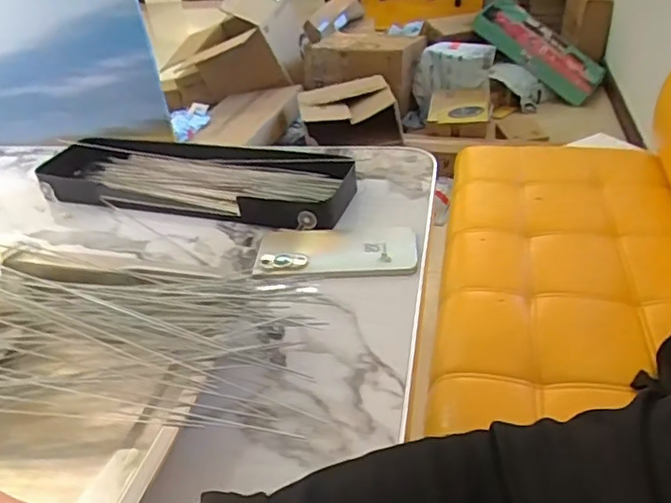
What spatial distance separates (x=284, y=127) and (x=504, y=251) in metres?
1.356

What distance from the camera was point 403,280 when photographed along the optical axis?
552 millimetres

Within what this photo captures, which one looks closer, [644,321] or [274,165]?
[274,165]

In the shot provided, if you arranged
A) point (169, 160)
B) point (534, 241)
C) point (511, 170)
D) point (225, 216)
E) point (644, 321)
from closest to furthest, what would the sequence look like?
1. point (225, 216)
2. point (169, 160)
3. point (644, 321)
4. point (534, 241)
5. point (511, 170)

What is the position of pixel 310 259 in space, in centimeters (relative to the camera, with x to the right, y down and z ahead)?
(-2.4, 0.8, 57.2)

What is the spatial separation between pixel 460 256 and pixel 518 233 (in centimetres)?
13.3

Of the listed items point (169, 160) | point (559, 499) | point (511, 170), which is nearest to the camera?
point (559, 499)

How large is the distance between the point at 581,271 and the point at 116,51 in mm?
988

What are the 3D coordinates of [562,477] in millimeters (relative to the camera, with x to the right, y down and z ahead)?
(128, 127, 329)

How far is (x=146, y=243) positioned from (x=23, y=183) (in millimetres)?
254

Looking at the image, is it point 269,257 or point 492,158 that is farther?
point 492,158

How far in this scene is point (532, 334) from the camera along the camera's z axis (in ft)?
3.059

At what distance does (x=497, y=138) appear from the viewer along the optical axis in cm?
226.3

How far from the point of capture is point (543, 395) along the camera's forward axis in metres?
0.835

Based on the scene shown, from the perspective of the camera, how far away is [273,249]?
0.597 metres

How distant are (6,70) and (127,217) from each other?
647 mm

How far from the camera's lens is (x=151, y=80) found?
117.3 cm

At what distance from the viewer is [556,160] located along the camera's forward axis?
1312 millimetres

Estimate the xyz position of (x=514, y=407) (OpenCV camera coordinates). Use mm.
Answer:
(255, 223, 835)

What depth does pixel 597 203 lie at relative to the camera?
1.270 m

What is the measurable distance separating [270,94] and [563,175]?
4.329ft

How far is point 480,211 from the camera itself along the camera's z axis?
1.238 metres

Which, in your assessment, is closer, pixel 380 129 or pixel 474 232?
pixel 474 232
